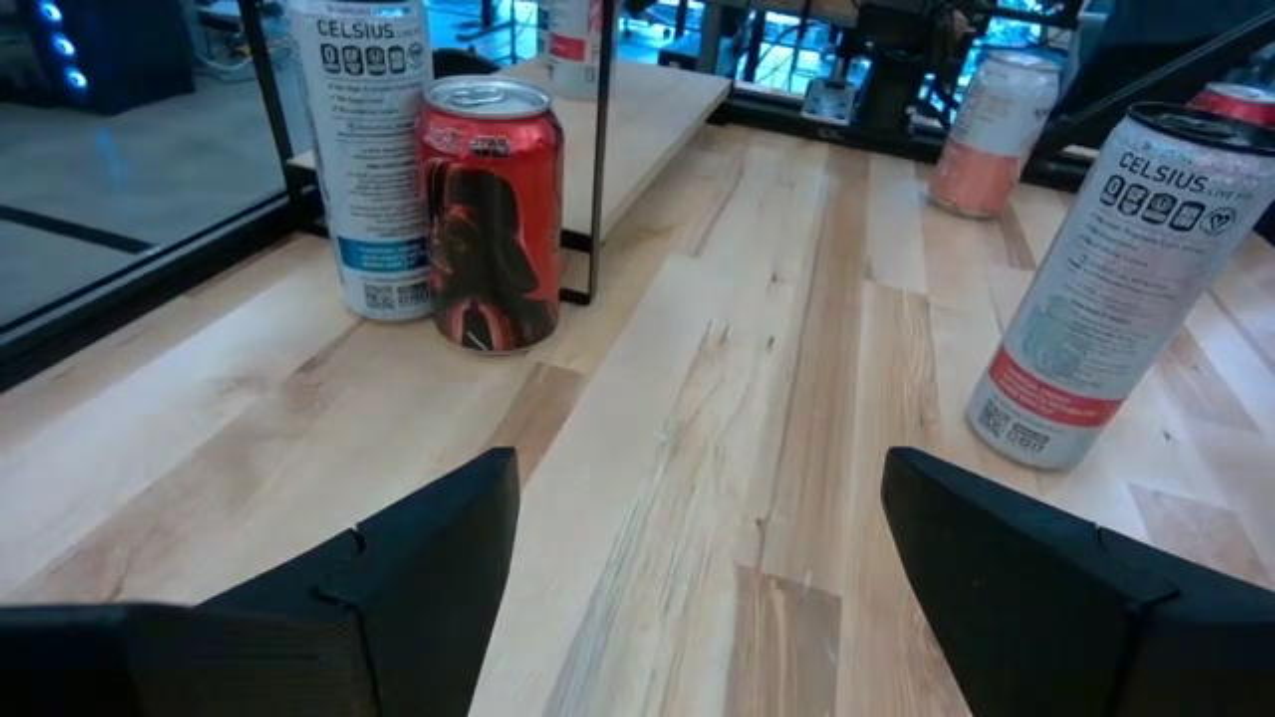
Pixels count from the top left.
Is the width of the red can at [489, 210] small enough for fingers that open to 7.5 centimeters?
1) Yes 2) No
1
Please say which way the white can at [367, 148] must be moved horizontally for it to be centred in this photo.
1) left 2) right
2
